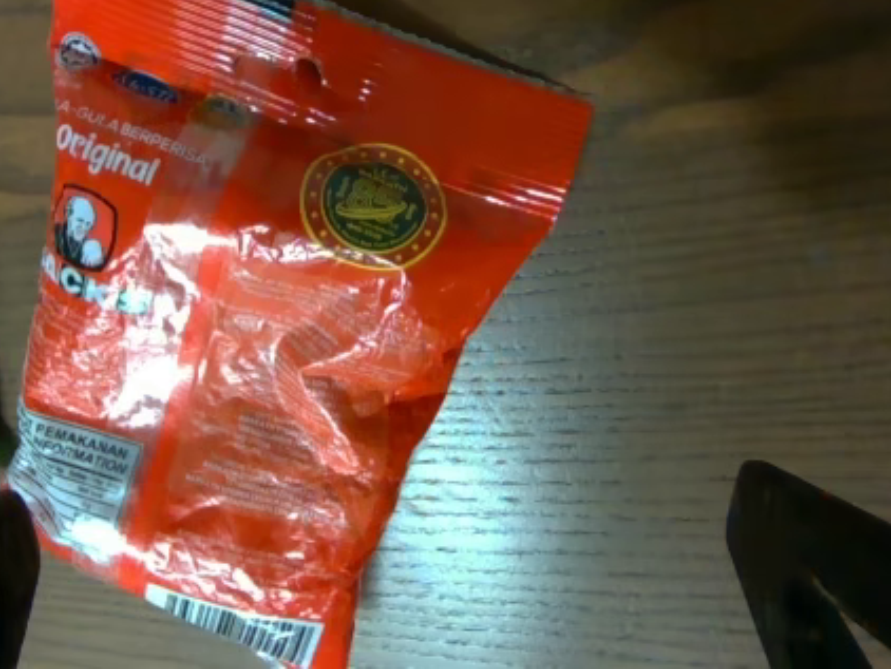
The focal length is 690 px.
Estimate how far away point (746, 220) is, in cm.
14.1
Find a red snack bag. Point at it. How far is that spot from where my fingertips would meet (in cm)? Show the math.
Where the fingertips would meet: at (364, 537), depth ~ 9.5 cm
Red snack bag: at (317, 171), depth ~ 13.6 cm
Forward = object depth - fingertip depth = 13.6 - 9.5 = 4.1 cm
Right of the fingertips ~ -0.9 cm
Down from the fingertips ~ -5.7 cm
Total distance = sqrt(forward**2 + right**2 + down**2) = sqrt(4.1**2 + (-0.9)**2 + (-5.7)**2) = 7.1 cm
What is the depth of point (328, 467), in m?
0.153
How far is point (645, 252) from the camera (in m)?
0.147
